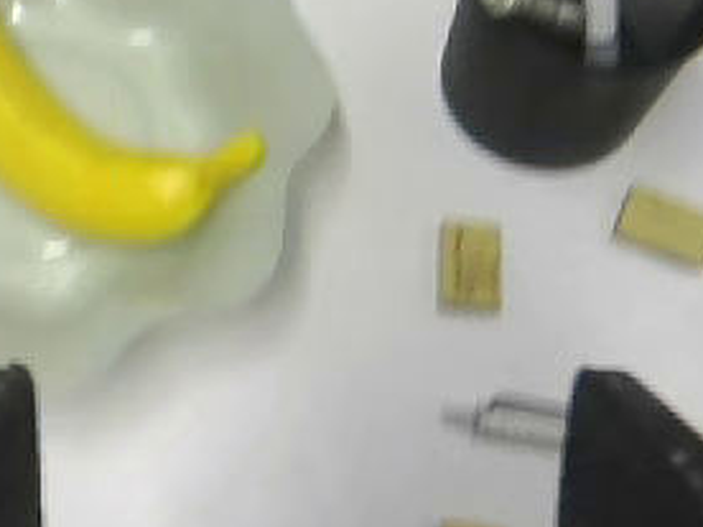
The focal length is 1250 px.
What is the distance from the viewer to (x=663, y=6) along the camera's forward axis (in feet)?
1.324

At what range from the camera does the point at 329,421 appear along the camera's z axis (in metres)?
0.443

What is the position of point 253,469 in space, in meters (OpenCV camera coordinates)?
(-0.034, 0.070, 0.438)

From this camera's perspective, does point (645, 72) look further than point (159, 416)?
No

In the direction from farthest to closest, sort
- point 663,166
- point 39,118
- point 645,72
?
point 663,166 > point 39,118 > point 645,72

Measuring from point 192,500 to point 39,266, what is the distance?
0.099 metres

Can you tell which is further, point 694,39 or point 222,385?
point 222,385

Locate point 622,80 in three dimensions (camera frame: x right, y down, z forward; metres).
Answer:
(0.083, -0.056, 0.385)

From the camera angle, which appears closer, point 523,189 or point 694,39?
point 694,39

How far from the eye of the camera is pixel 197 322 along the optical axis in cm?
45.0

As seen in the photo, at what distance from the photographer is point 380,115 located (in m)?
0.474

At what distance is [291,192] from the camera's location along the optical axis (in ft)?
1.524

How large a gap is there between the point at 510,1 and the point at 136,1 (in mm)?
168

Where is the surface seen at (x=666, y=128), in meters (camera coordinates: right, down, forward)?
(0.118, -0.051, 0.479)

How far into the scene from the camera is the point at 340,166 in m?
0.468

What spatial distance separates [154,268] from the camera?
436 mm

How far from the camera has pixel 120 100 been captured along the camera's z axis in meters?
0.469

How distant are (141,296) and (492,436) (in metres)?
0.130

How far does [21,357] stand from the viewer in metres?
0.418

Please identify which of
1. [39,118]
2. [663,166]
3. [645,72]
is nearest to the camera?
[645,72]

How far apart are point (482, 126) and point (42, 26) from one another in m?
0.174

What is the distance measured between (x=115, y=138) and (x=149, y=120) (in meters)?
0.014

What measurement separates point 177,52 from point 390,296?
123 mm
